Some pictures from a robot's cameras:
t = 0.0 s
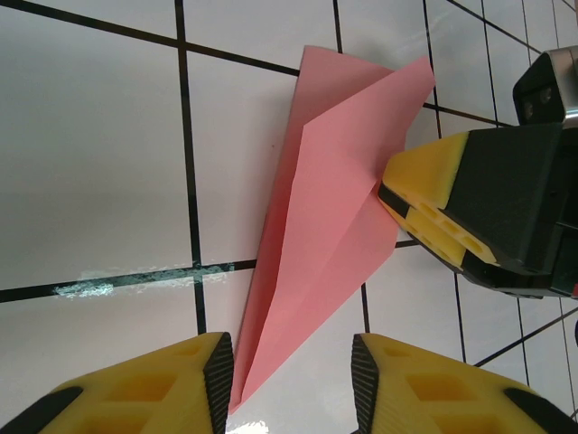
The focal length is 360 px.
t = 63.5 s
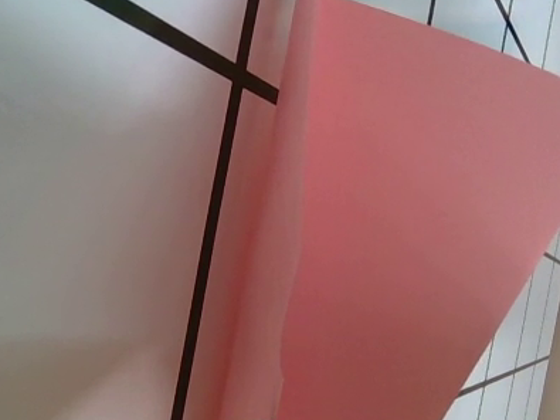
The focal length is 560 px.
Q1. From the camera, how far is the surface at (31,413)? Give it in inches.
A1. 3.6 inches

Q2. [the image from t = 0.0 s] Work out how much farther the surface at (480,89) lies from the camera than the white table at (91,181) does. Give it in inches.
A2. 7.4 inches

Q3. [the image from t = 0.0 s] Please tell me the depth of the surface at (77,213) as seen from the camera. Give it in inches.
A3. 5.1 inches

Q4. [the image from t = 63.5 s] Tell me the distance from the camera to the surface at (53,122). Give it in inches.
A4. 3.6 inches

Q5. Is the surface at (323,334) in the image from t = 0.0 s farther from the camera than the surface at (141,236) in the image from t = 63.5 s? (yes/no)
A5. yes

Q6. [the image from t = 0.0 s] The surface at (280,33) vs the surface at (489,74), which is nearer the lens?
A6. the surface at (280,33)

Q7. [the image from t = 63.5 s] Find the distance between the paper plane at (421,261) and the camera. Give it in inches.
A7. 4.8 inches

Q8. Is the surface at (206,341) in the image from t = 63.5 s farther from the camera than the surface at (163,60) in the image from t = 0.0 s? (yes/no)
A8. no

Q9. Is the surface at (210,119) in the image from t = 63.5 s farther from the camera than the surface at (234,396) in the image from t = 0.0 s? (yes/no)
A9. no

